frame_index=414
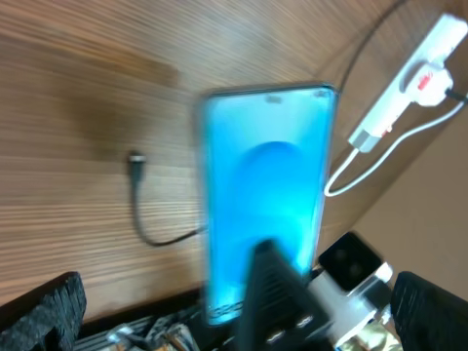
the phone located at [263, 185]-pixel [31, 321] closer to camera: pixel [31, 321]
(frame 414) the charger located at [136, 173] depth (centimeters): 27.9
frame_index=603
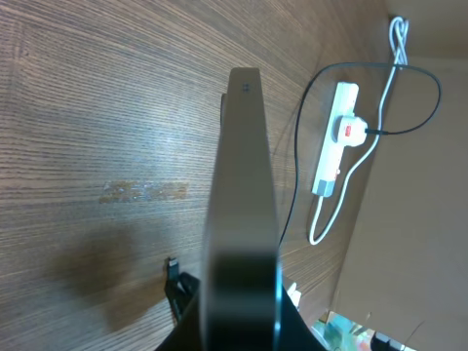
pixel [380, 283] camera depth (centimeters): 88.6
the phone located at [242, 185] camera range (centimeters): 7.4
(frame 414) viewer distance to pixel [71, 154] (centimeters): 23.2
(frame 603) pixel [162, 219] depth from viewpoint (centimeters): 28.9
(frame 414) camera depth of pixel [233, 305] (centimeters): 19.1
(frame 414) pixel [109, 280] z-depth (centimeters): 37.7
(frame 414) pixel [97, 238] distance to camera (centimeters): 31.0
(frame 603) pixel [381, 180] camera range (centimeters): 87.6
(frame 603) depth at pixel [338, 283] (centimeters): 95.4
